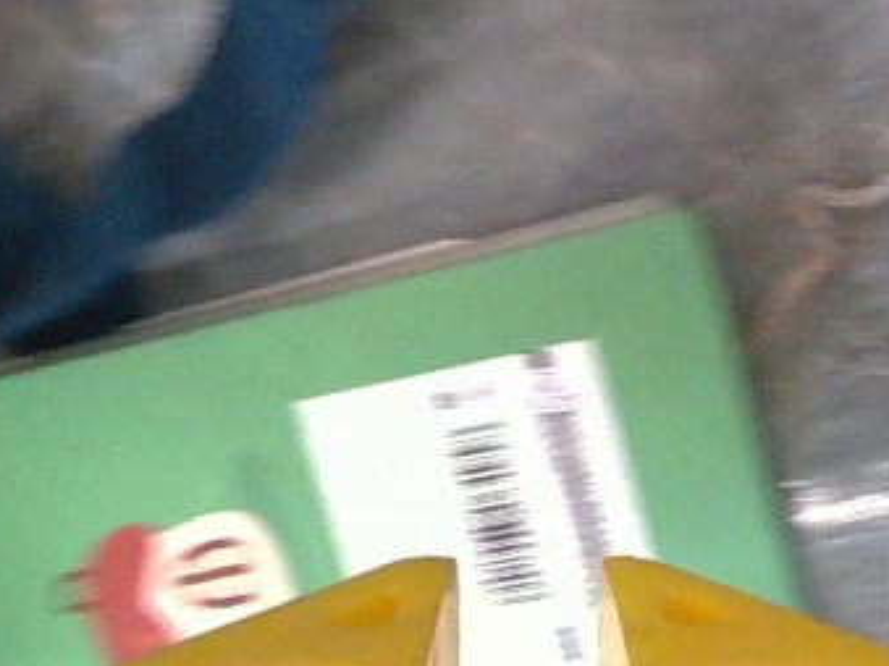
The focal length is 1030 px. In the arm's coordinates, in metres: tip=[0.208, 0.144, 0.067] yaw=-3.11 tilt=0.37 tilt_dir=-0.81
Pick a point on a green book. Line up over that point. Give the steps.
Green book: pixel (515, 405)
Where the gripper would land: (611, 439)
Gap right in the image ≈ -0.013 m
Gap up in the image ≈ 0.003 m
Image right, in the arm's axes = (cos(yaw), sin(yaw)) = (cos(-3.11), sin(-3.11)) = (-1.000, -0.032)
Image up, in the arm's axes = (-sin(yaw), cos(yaw)) = (0.032, -1.000)
Move = gap right × image right + gap up × image up = -0.013 × (-1.000, -0.032) + 0.003 × (0.032, -1.000) = (0.013, -0.003) m
Goal = tip + move = (0.208, 0.144) + (0.013, -0.003) = (0.221, 0.141) m
Distance to move = √(0.013² + (-0.003)²) = 0.013 m
Lined up already (within 0.02 m)? 0.013 < 0.02, so yes
